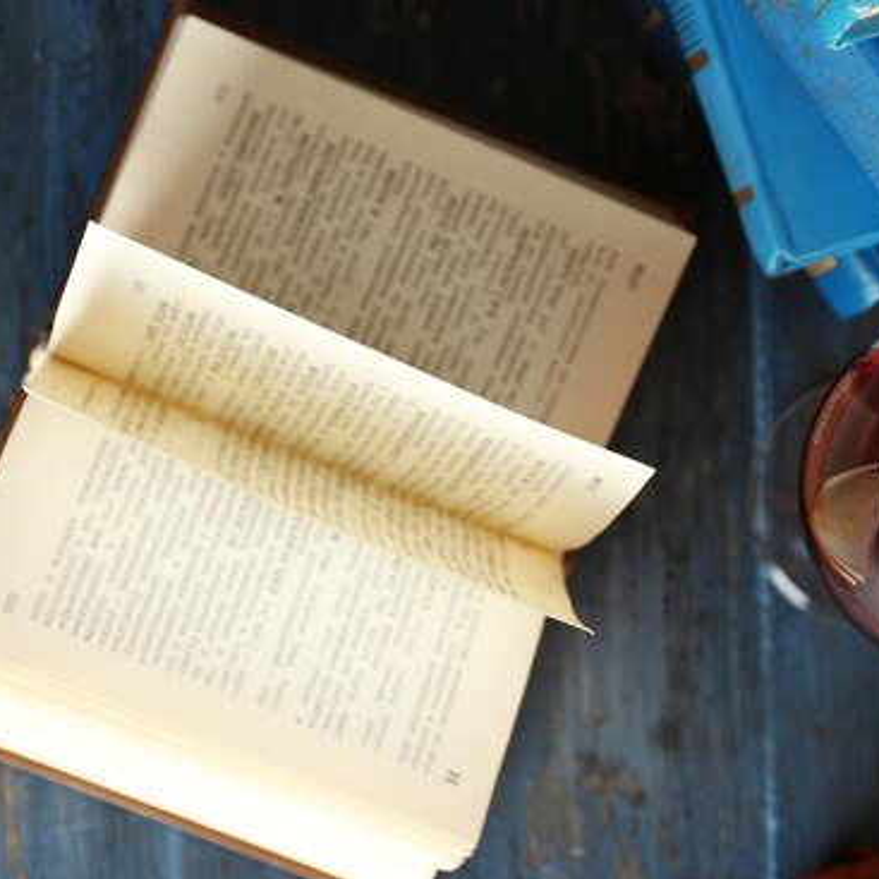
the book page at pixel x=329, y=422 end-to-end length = 0.17 m
